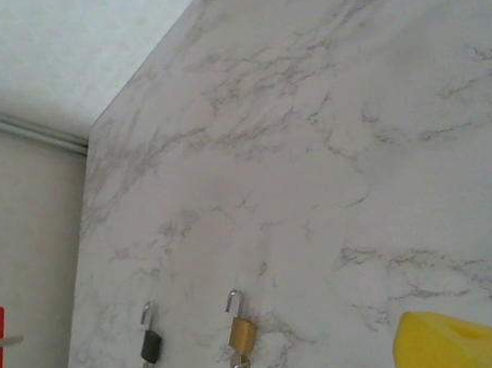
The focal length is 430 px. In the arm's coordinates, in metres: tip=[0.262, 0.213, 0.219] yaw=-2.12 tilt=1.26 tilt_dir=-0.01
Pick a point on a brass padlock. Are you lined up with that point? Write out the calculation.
Brass padlock: at (241, 332)
Spot straight below the gripper: right of the image
Gap right in the image: about -0.211 m
Gap up in the image: about 0.046 m
Image right, in the arm's axes = (cos(yaw), sin(yaw)) = (cos(-2.12), sin(-2.12)) = (-0.522, -0.853)
Image up, in the arm's axes = (-sin(yaw), cos(yaw)) = (0.853, -0.522)
Move = gap right * image right + gap up * image up = -0.211 * (-0.522, -0.853) + 0.046 * (0.853, -0.522) = (0.149, 0.156) m
Target = tip + move = (0.262, 0.213) + (0.149, 0.156) = (0.411, 0.369) m
Distance to move = sqrt(0.149^2 + 0.156^2) = 0.216 m
Lined up (within 0.02 m)? 0.216 >= 0.02, so no
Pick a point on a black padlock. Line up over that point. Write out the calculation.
Black padlock: at (151, 343)
Spot straight below the gripper: right of the image
Gap right in the image: about -0.360 m
Gap up in the image: about 0.053 m
Image right, in the arm's axes = (cos(yaw), sin(yaw)) = (cos(-2.12), sin(-2.12)) = (-0.522, -0.853)
Image up, in the arm's axes = (-sin(yaw), cos(yaw)) = (0.853, -0.522)
Move = gap right * image right + gap up * image up = -0.360 * (-0.522, -0.853) + 0.053 * (0.853, -0.522) = (0.233, 0.279) m
Target = tip + move = (0.262, 0.213) + (0.233, 0.279) = (0.495, 0.492) m
Distance to move = sqrt(0.233^2 + 0.279^2) = 0.363 m
Lined up to begin with (within 0.02 m)? 0.363 >= 0.02, so no
